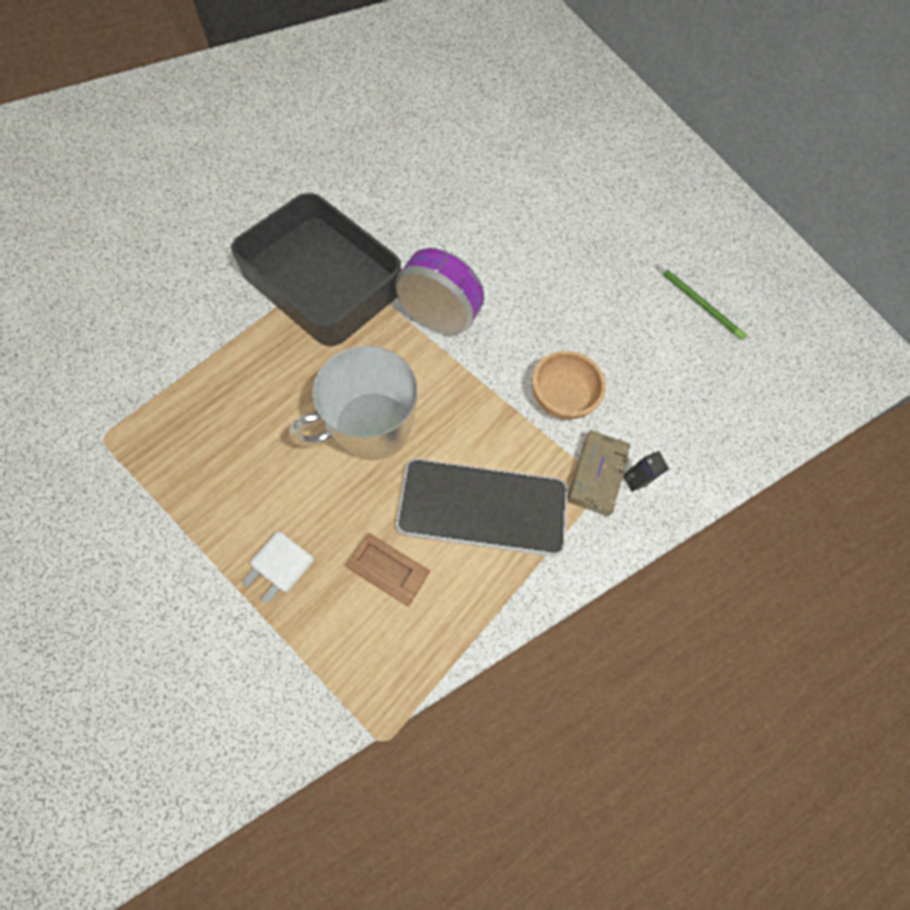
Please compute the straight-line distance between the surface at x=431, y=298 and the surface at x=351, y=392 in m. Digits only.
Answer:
0.118
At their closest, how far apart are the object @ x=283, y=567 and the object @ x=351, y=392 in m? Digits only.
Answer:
0.077
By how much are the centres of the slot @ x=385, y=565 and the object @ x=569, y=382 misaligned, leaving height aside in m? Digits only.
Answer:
0.244
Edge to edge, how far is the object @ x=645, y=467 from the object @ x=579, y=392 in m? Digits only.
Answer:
0.064
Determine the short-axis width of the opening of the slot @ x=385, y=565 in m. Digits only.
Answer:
0.017
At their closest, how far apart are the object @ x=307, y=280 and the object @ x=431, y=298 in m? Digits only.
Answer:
0.009
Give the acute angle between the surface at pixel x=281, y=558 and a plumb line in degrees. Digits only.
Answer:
90
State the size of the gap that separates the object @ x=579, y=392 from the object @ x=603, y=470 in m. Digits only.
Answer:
0.013
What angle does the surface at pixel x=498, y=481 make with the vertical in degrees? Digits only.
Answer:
90
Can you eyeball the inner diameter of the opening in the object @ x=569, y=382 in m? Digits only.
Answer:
0.064
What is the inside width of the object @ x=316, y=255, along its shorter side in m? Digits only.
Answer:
0.108
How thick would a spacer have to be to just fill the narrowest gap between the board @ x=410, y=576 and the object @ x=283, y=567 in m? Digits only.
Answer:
0.028
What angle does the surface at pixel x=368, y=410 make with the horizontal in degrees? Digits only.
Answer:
0
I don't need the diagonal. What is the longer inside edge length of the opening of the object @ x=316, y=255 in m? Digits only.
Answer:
0.141
